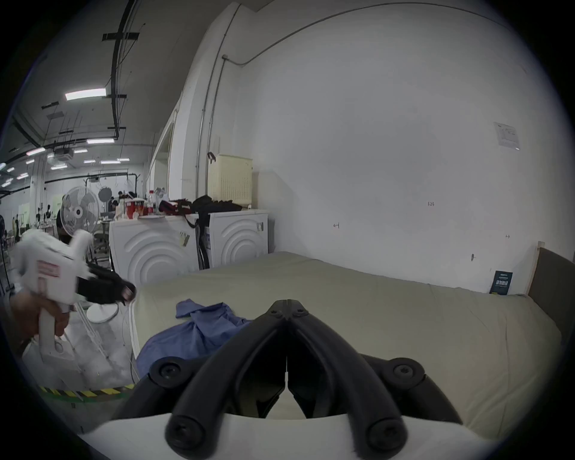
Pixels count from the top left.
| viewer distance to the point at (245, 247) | 1313mm |
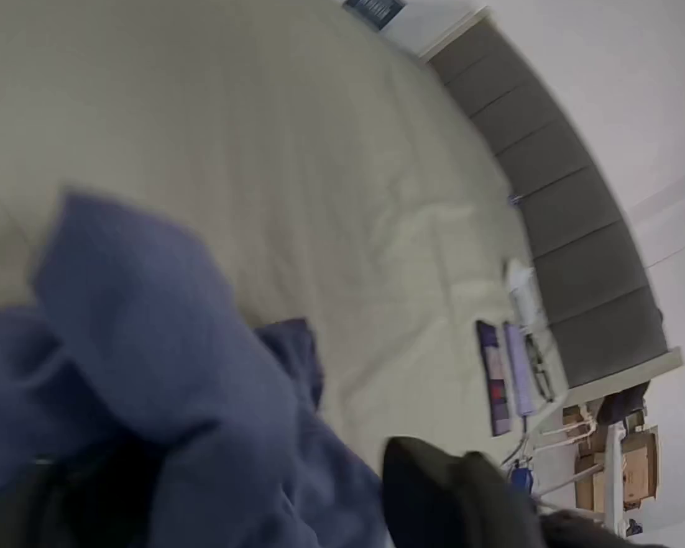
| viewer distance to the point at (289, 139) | 301mm |
